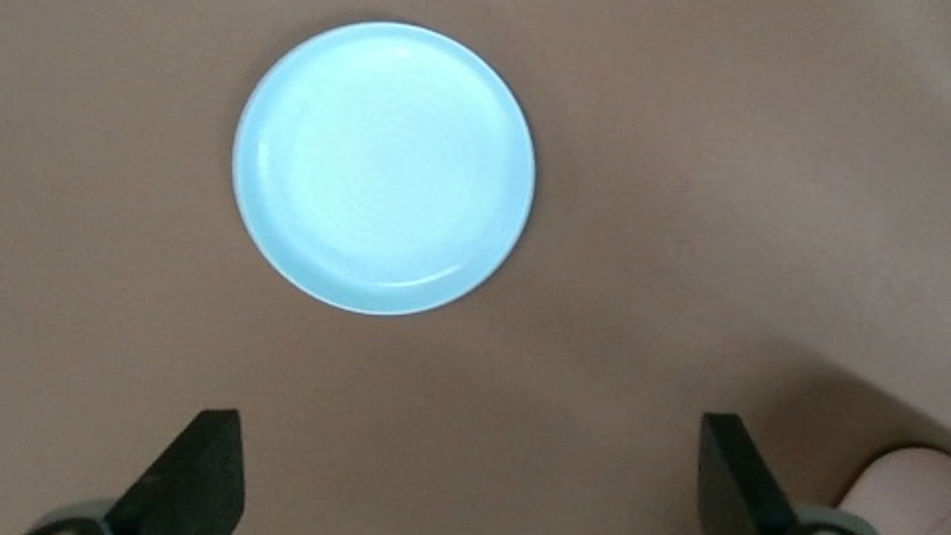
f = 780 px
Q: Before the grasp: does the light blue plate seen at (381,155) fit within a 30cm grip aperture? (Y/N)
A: Y
